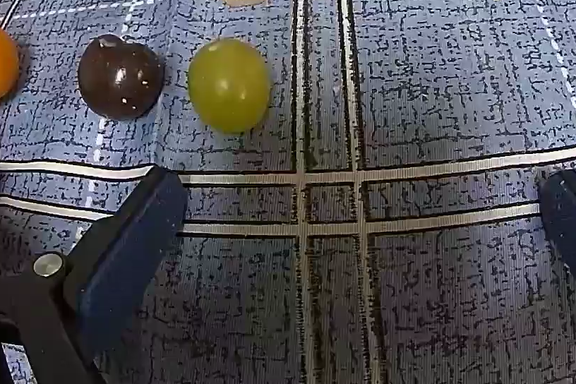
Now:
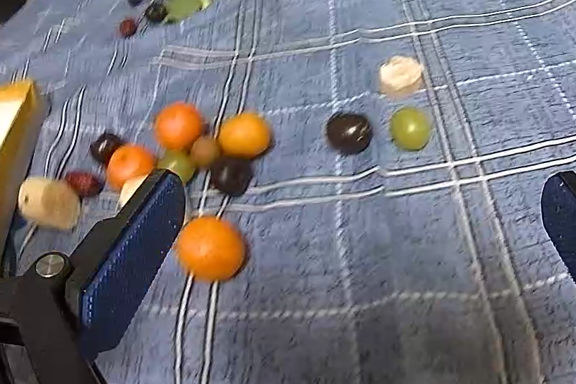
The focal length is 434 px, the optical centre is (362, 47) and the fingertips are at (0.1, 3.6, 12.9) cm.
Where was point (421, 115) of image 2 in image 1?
[257, 54]
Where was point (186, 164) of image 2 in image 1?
out of view
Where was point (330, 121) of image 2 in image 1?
[87, 53]
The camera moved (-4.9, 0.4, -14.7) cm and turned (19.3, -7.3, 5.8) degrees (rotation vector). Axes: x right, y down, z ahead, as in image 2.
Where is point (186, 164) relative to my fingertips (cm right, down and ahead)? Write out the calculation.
Match in image 1: out of view, so can't triangulate
Depth: about 25.3 cm
Right of the camera: about -11.2 cm
Down from the camera: about 7.4 cm
Offset = (right, down, depth) - fingertips = (-11.2, 7.4, 25.3) - (0.1, 3.6, 12.9) = (-11.3, 3.8, 12.4) cm
Between the fingers? no
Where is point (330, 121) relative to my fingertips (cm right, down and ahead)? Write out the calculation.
Match in image 1: (87, 53)
Lens distortion: too large to triangulate
Depth: about 26.4 cm
Right of the camera = (x - centre x) * depth / focal length = (330 - 362) * 26.4 / 434 = -1.9 cm
Down from the camera = (y - centre y) * depth / focal length = (121 - 47) * 26.4 / 434 = 4.5 cm
Offset = (right, down, depth) - fingertips = (-1.9, 4.5, 26.4) - (0.1, 3.6, 12.9) = (-2.0, 0.9, 13.5) cm
Between the fingers? no
